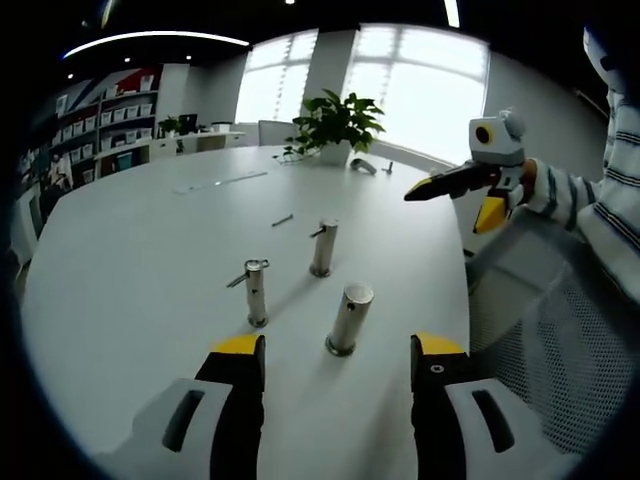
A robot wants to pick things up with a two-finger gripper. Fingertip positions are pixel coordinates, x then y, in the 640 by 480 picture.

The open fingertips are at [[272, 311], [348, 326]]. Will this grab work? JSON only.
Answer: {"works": false, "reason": "finger_hits_object"}

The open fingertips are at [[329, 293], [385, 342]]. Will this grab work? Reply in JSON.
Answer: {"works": true}

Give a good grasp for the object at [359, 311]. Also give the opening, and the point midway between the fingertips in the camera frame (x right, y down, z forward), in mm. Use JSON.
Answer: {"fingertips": [[318, 331], [373, 311]], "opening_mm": 49, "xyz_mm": [10, 56, 149]}

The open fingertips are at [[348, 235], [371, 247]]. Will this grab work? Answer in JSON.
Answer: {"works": false, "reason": "misses"}

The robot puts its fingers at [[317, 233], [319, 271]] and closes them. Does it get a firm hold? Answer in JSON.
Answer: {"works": true}

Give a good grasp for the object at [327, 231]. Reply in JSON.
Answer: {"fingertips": [[293, 246], [350, 250]]}

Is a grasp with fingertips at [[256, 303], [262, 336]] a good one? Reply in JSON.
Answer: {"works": false, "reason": "finger_hits_object"}

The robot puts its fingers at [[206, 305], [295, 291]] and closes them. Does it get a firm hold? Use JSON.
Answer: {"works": true}

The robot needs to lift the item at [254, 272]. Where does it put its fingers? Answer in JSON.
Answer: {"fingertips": [[217, 289], [292, 302]]}

